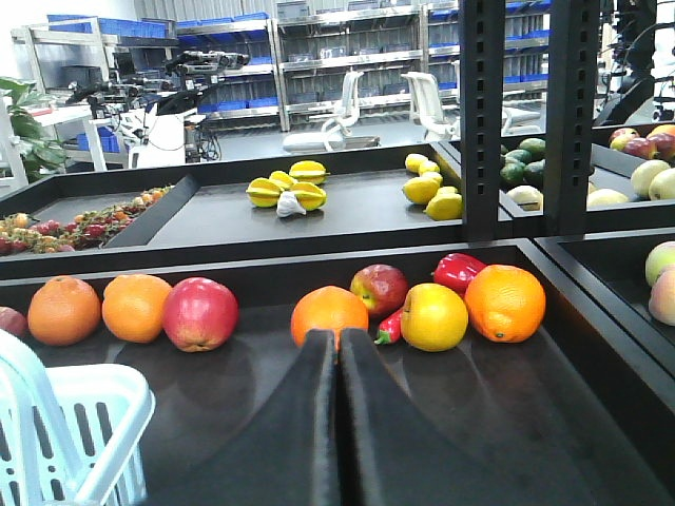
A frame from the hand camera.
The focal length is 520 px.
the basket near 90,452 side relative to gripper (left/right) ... left
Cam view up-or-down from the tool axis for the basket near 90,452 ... down
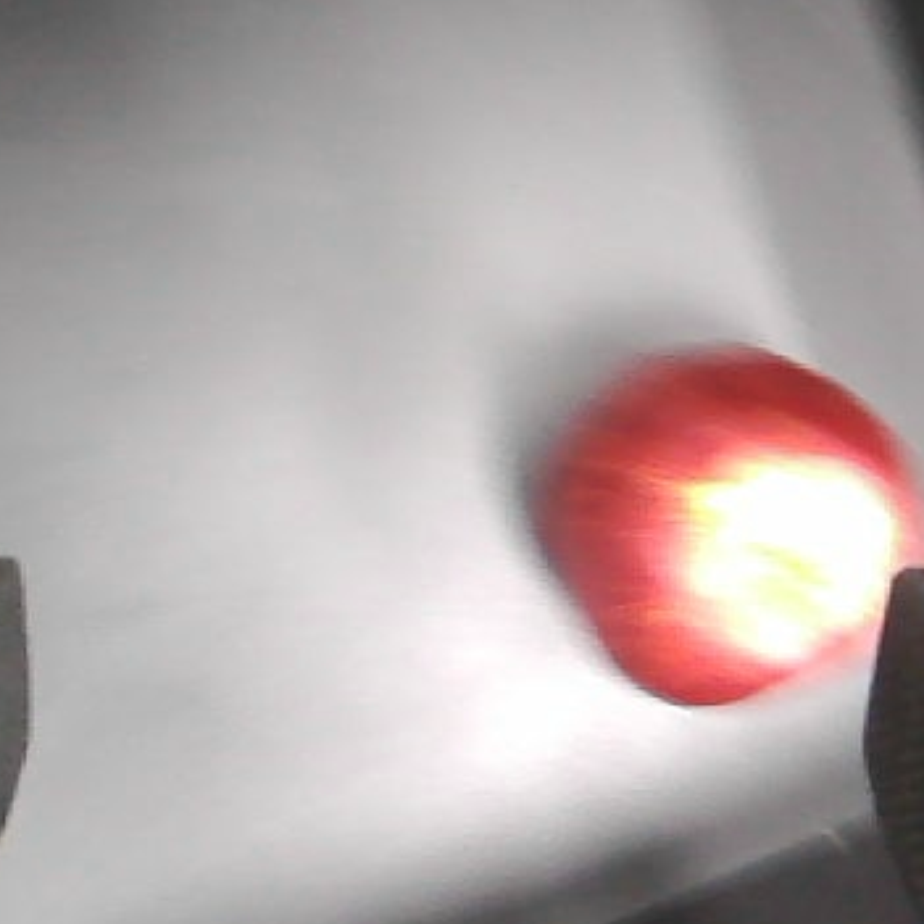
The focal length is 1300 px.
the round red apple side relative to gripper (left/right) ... right
